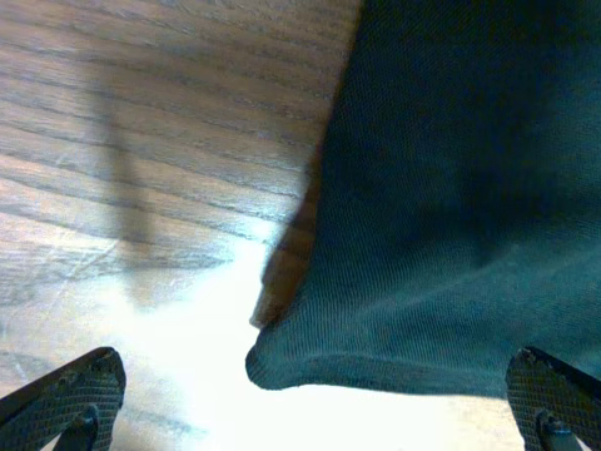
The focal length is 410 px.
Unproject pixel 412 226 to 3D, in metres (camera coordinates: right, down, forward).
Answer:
(0.032, 0.000, 0.116)

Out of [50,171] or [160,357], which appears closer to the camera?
[50,171]

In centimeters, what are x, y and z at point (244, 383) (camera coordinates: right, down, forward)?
(-1.9, 5.4, 13.8)

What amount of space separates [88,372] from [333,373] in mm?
73

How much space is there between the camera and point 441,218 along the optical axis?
117mm

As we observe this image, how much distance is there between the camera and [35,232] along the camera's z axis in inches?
4.64

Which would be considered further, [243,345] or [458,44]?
[243,345]

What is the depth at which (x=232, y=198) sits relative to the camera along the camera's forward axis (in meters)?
0.116

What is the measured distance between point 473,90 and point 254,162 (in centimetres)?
6.3

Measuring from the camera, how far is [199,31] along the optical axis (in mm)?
102

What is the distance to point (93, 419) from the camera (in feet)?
0.281

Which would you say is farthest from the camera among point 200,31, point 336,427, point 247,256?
point 336,427

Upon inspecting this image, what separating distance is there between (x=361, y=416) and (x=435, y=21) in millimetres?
129

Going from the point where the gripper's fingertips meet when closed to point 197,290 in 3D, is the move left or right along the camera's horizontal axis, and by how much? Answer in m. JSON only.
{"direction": "left", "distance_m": 0.035}

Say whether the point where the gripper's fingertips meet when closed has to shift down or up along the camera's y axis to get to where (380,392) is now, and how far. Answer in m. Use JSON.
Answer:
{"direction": "down", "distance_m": 0.025}

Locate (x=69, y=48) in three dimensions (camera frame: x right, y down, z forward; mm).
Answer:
(-57, -44, 102)

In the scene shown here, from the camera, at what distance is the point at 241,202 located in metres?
0.117

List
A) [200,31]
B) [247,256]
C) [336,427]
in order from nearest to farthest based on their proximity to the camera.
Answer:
[200,31]
[247,256]
[336,427]

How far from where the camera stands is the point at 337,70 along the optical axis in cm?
10.6

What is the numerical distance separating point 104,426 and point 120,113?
75mm

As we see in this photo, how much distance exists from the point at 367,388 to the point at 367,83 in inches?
3.74

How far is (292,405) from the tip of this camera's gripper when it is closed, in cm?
5.6

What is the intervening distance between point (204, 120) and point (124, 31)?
0.091 ft

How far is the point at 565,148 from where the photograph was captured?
113mm

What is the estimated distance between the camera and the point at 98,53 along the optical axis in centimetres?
10.3

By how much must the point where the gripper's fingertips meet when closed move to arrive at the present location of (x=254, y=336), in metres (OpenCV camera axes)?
(-0.018, 0.002, 0.037)

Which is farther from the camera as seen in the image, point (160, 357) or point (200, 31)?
point (160, 357)
